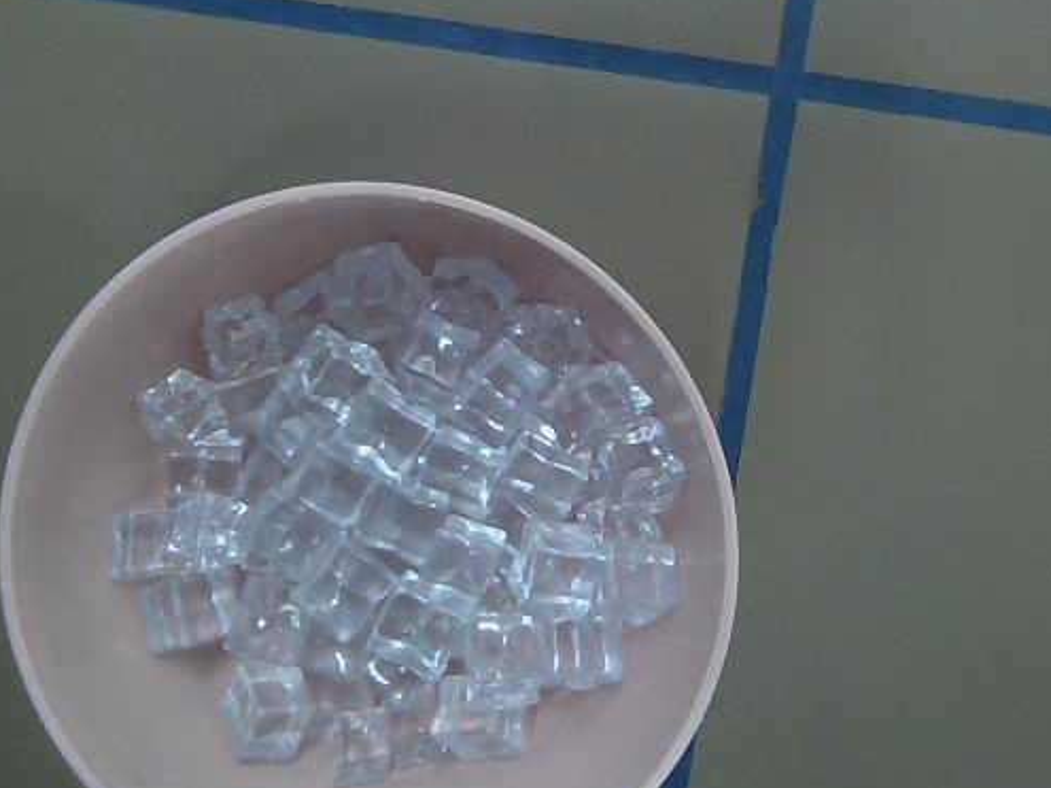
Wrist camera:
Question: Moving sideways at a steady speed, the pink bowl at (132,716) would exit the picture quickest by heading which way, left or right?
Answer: Left.

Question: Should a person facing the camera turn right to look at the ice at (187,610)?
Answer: Yes.

